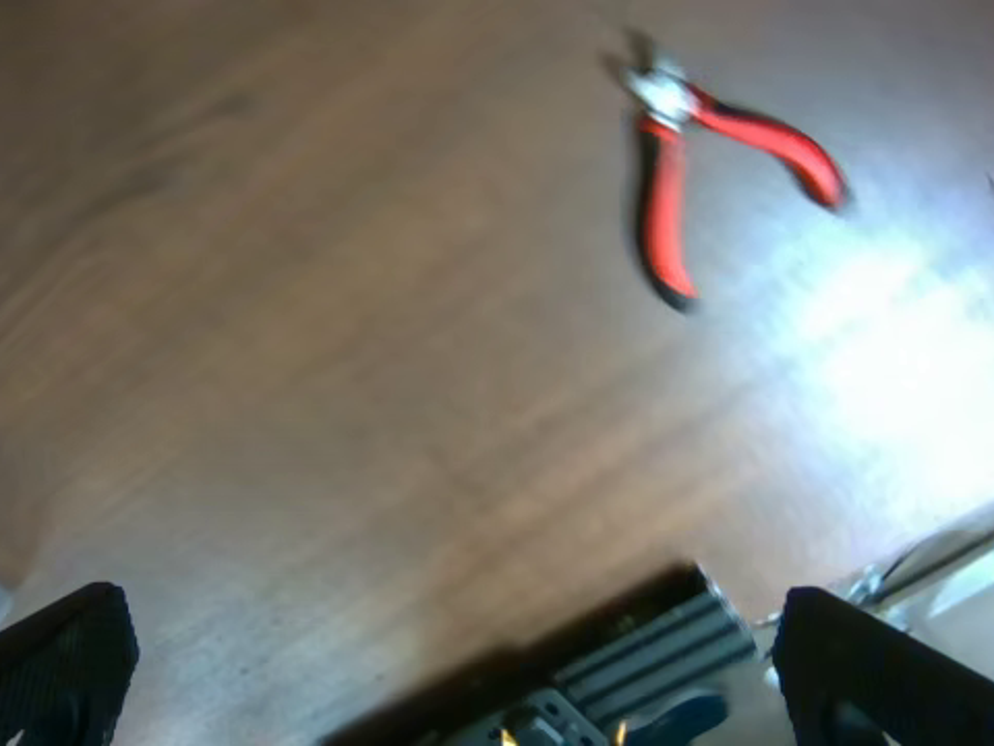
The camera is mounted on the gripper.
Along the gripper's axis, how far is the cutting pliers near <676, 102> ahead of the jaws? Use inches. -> 8.3
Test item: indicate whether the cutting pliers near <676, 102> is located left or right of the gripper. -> right
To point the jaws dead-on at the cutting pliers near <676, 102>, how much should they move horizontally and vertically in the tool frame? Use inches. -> right 3.5 and up 2.3
